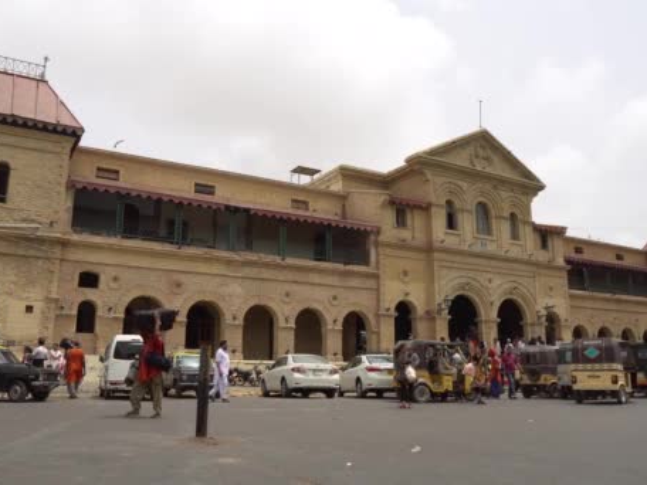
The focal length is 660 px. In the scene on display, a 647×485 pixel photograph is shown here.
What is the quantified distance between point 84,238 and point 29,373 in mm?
9993

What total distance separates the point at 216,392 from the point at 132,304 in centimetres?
1054

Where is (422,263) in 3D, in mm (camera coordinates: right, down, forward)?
(5131, 1072, 34245)

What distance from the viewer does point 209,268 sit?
28.2m

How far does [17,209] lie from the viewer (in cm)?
2480

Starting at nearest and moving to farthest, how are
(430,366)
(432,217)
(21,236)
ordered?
(430,366), (21,236), (432,217)

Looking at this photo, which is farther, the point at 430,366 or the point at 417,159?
the point at 417,159

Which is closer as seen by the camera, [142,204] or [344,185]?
[142,204]

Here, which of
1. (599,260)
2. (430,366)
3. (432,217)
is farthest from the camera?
(599,260)

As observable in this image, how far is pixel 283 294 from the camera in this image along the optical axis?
97.9 ft

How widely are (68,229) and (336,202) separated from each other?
14.0 meters

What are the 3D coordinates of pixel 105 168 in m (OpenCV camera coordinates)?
(-9.57, -3.27, 28.60)

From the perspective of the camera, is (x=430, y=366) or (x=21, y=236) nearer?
(x=430, y=366)

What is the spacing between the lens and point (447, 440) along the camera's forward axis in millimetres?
9863

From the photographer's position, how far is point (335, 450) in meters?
8.53

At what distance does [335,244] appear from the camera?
33.8 meters

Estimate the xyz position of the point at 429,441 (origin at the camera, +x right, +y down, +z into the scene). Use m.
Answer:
(1.55, 2.92, 9.65)

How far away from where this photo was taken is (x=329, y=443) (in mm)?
9254

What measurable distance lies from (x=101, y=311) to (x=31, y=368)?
8.85 m

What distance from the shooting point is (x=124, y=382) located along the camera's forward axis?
1913 centimetres

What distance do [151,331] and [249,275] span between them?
1689 centimetres

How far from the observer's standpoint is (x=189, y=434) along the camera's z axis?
969 cm

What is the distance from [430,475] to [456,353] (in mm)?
13768
